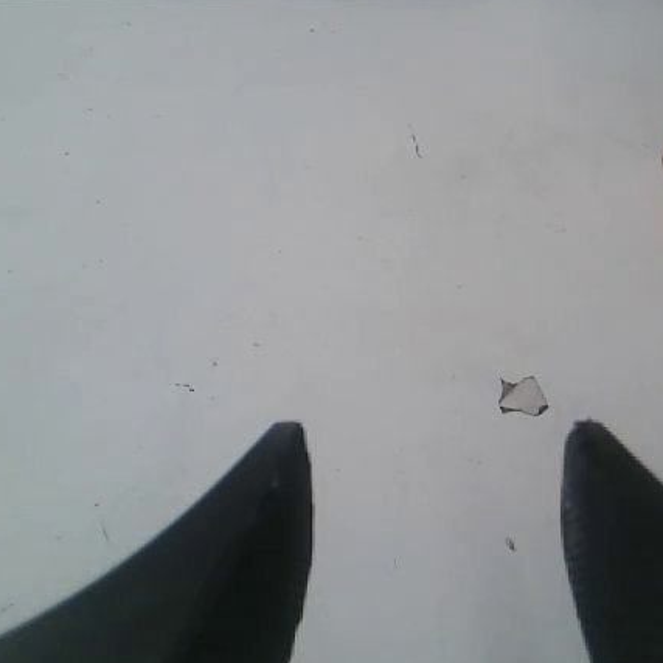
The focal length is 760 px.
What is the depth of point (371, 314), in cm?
38.1
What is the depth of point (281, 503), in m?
0.102
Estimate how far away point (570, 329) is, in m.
0.378
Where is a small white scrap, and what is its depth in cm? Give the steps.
Position in the image: (522, 395)
Opposite edges: (500, 395), (544, 395)
Span in the image = 544 − 500 = 44 px
Physical span ≈ 1.9 cm
Distance = focal length × physical span / span in the image = 760 × 1.9 / 44 = 32.8 cm
